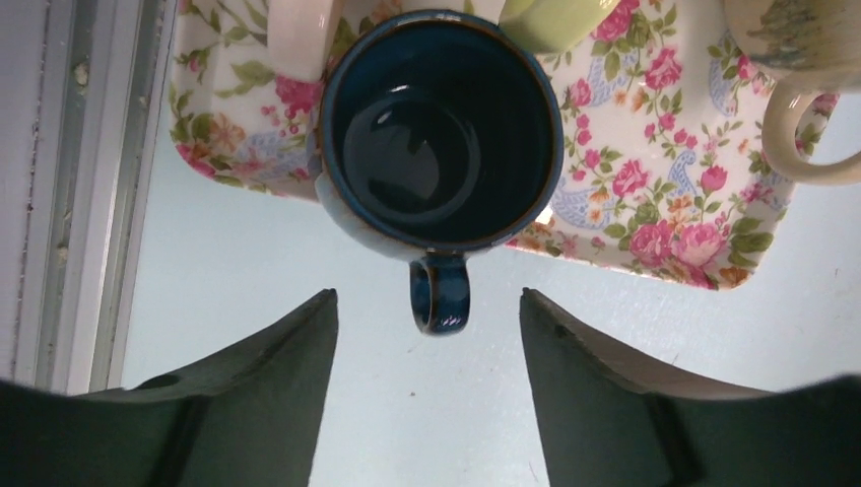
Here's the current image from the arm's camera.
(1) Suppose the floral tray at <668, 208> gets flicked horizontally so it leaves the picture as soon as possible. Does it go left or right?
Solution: right
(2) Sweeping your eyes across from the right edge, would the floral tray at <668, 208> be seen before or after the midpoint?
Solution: before
